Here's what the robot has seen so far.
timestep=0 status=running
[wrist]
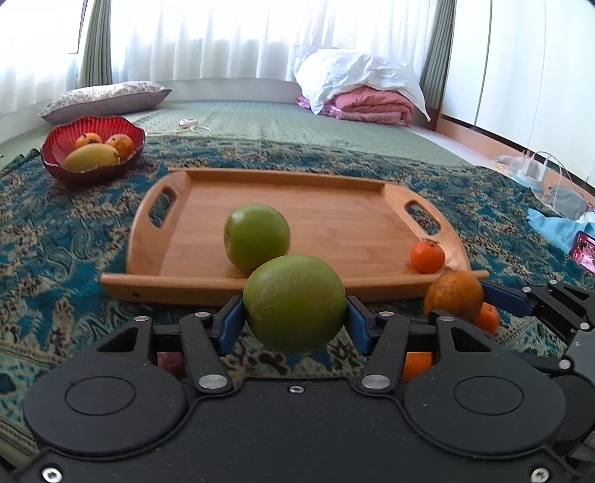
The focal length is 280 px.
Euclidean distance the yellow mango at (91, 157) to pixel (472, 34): 1900 mm
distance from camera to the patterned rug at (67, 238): 254 mm
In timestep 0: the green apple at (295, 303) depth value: 124 mm
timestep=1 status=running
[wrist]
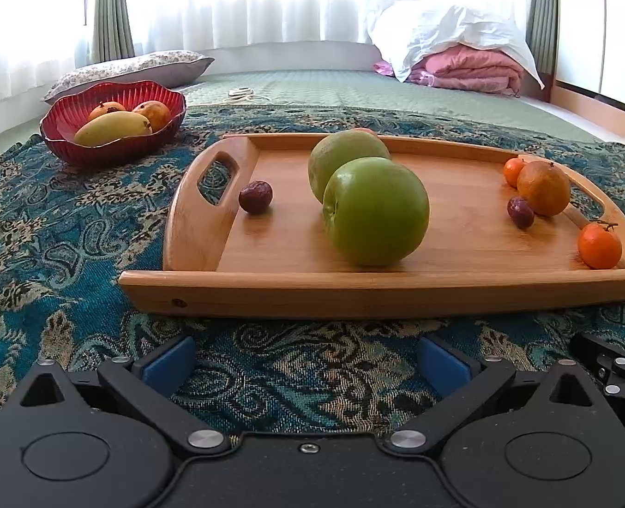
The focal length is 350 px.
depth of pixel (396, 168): 172 mm
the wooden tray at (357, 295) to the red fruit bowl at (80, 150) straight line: 376 mm
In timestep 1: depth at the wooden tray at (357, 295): 156 mm
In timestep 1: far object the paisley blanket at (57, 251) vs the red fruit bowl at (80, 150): the red fruit bowl
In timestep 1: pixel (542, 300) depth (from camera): 162 mm
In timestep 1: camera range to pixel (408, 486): 47 mm
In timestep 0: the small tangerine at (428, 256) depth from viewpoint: 267 mm
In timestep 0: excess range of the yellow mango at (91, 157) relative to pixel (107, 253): 120 mm
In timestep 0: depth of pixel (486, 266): 309 mm
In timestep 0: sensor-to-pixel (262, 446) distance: 41 mm
